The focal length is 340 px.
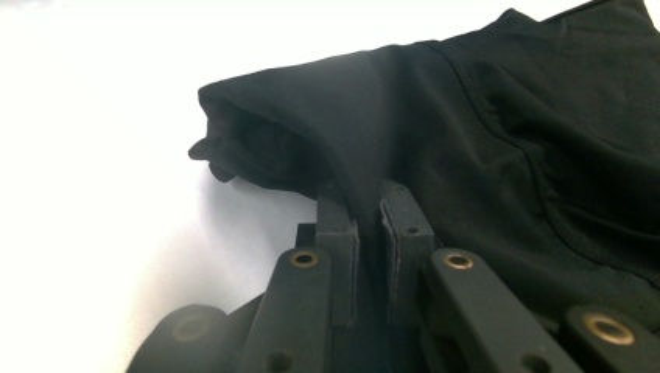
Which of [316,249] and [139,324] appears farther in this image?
[139,324]

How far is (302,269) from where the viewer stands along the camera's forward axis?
6.7 cm

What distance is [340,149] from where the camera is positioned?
9.5cm

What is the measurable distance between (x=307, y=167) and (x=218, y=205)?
51 mm

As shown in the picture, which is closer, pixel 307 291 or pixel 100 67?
pixel 307 291

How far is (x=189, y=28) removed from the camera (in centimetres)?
20.0

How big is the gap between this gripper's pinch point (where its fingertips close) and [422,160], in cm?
3.7

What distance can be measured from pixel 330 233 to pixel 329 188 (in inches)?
0.98

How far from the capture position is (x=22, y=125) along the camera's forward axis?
16.0 cm

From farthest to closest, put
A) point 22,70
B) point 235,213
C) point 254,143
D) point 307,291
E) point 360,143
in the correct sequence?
point 22,70, point 235,213, point 254,143, point 360,143, point 307,291

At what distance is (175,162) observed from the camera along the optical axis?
0.507 feet

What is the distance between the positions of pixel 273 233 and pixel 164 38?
14.0 cm

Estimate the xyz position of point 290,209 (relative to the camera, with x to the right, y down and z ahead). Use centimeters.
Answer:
(-1.7, 1.0, 14.6)

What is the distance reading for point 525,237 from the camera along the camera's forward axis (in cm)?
11.4

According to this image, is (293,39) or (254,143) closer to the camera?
(254,143)

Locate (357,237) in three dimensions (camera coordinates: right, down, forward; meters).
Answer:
(0.007, 0.012, 0.080)

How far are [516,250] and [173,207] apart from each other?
0.13 m

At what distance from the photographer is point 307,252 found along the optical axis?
0.07 meters

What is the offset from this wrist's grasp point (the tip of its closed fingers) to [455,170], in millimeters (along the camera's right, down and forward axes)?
(39, -13, 15)

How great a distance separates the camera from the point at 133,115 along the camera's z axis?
0.17 metres

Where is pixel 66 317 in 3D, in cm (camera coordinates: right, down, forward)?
(-9.4, 4.7, 12.0)

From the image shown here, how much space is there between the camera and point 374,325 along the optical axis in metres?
0.09

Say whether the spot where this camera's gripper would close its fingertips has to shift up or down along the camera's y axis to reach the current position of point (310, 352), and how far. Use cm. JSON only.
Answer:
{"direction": "down", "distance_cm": 1.7}

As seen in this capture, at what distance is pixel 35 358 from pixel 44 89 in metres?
0.13

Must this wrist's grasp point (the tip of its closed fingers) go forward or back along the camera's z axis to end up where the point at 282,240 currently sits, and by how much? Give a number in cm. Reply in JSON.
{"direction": "forward", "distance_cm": 2.7}

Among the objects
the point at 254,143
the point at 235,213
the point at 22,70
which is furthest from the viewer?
the point at 22,70

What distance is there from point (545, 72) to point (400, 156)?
9.2cm
